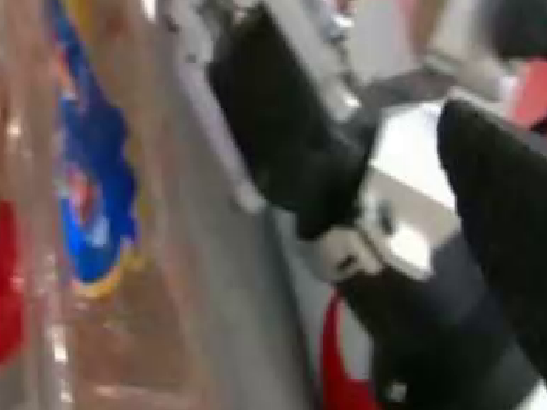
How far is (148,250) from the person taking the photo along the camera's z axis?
0.191 metres

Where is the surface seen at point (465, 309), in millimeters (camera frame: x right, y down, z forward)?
(50, 21, 205)

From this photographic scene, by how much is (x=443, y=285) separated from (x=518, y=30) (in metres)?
0.054

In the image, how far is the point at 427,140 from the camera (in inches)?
7.66

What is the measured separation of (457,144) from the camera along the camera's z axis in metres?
0.128

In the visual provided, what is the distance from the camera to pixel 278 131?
7.60 inches

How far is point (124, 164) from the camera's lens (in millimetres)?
191

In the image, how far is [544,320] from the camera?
11.0 cm

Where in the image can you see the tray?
[50,176]

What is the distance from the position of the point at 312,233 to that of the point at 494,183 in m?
0.091

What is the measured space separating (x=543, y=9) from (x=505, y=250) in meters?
0.083

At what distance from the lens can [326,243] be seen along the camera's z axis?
0.206 m

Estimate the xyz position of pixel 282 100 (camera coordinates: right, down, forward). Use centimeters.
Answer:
(0.1, -2.1, 19.2)

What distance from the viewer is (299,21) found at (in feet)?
0.650

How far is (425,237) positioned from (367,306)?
25 mm
